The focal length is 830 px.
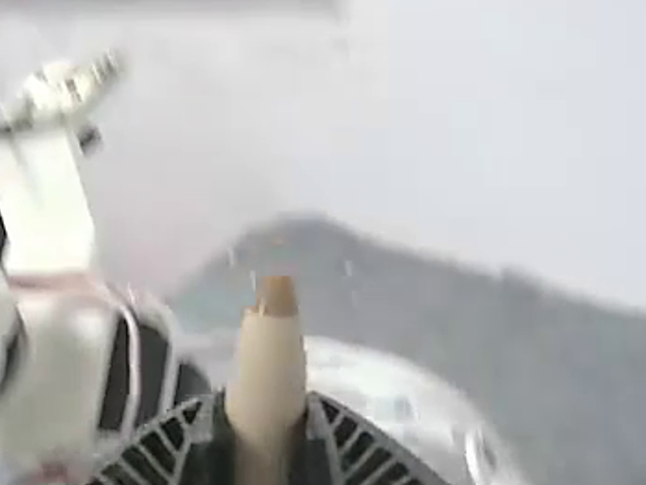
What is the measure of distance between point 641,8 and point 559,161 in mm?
132

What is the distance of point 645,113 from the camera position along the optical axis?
577mm

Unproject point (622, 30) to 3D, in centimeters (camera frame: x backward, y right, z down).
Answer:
(-56.1, 20.0, -14.1)

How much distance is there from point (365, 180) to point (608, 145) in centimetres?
25.1

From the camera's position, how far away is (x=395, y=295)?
2.312ft

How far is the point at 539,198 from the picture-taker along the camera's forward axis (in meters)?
0.67

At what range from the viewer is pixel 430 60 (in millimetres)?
678

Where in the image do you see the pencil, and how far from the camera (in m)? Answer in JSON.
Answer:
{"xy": [258, 413], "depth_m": 0.121}

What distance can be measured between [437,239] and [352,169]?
4.35 inches

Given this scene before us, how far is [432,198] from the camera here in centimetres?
74.6

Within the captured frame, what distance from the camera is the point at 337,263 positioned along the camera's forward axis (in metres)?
0.78

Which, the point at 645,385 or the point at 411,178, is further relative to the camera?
the point at 411,178

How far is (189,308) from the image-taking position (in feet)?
2.58

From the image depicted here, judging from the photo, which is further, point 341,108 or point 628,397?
point 341,108

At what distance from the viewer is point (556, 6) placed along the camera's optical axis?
583 mm

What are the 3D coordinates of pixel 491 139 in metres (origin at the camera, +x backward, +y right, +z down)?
(-0.671, 0.135, -0.083)

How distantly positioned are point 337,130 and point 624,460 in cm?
41.0
